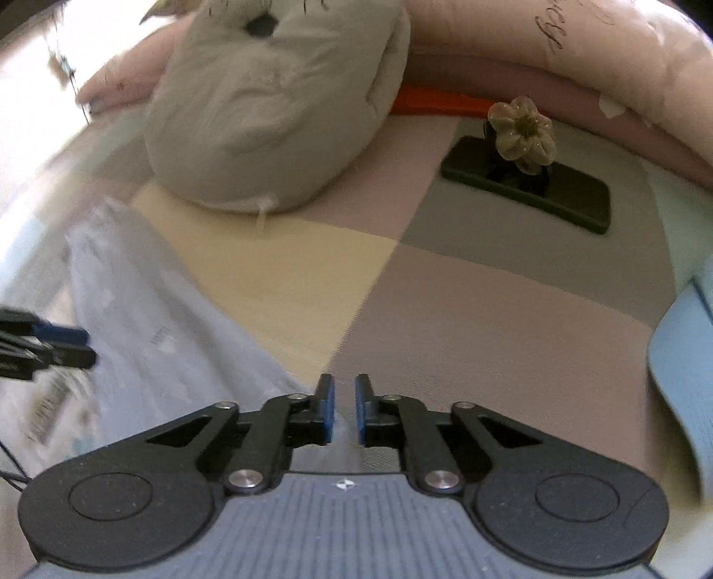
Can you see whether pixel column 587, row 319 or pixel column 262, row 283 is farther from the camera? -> Pixel column 262, row 283
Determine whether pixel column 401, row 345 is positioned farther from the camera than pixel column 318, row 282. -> Nope
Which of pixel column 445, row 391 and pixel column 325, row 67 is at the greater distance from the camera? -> Pixel column 325, row 67
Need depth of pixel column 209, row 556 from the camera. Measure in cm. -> About 3.5 centimetres
